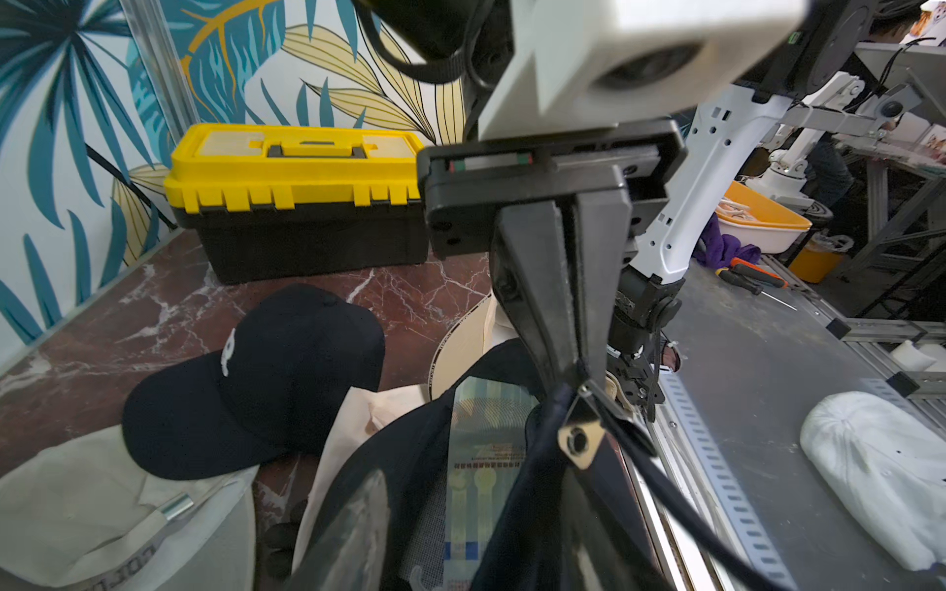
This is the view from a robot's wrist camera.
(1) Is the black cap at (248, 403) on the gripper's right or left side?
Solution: left
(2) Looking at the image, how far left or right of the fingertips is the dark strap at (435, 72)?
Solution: left: 17 millimetres
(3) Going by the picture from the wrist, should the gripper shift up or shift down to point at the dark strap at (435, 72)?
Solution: up
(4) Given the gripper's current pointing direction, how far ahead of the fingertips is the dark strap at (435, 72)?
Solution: approx. 115 millimetres
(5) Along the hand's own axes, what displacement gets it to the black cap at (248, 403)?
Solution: left: 219 millimetres, then down: 146 millimetres, then forward: 181 millimetres
